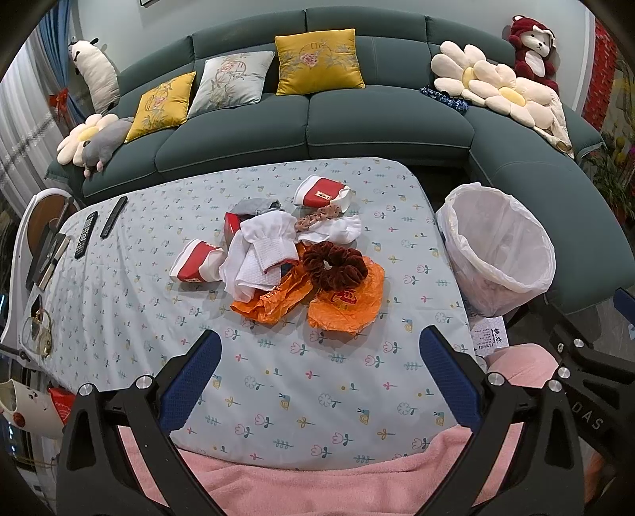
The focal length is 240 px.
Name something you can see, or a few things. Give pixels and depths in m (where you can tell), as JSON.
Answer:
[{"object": "dark red scrunchie", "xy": [333, 265], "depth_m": 0.341}, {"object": "table", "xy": [139, 325], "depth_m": 0.327}, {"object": "white-lined trash bin", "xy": [496, 246], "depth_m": 0.474}, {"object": "mug", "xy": [19, 404]}, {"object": "teal sofa", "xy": [357, 118], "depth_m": 0.805}]

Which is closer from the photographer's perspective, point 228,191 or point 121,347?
point 121,347

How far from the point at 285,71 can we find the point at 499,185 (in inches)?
42.42

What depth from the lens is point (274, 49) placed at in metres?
0.95

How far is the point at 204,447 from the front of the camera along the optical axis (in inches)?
8.72

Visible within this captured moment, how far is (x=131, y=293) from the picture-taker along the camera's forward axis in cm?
36.6

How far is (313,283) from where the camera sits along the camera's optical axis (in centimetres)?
32.3

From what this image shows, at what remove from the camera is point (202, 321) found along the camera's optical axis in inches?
13.04

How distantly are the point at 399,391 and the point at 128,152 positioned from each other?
146.2cm

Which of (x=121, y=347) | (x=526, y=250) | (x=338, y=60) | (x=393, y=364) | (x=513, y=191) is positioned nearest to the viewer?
(x=393, y=364)

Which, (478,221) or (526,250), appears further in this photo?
(478,221)

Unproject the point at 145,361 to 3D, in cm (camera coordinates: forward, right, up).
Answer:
(29.1, -27.4, -16.3)

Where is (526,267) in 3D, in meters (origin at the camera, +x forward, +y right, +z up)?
(0.385, 0.448, -0.020)

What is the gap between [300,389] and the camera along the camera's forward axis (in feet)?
0.88

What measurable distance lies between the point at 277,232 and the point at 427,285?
0.775 feet

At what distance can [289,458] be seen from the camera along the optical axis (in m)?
0.22

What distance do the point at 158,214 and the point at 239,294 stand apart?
1.196 feet

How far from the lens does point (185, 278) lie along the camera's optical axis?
0.35 m
